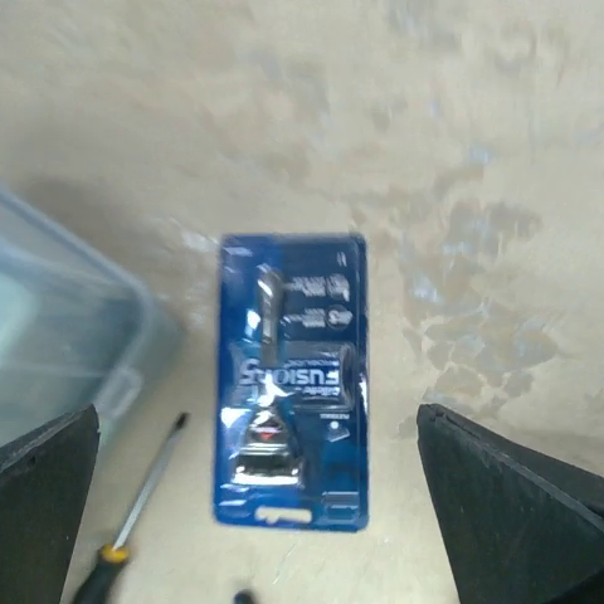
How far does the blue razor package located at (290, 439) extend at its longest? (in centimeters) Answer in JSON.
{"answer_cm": 19.6}

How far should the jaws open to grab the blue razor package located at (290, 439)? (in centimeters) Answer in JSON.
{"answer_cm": 10.0}

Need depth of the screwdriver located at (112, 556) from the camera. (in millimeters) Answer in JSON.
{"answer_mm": 358}

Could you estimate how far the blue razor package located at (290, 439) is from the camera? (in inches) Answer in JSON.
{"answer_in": 14.3}

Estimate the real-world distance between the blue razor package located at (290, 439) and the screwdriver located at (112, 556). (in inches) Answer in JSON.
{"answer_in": 5.5}

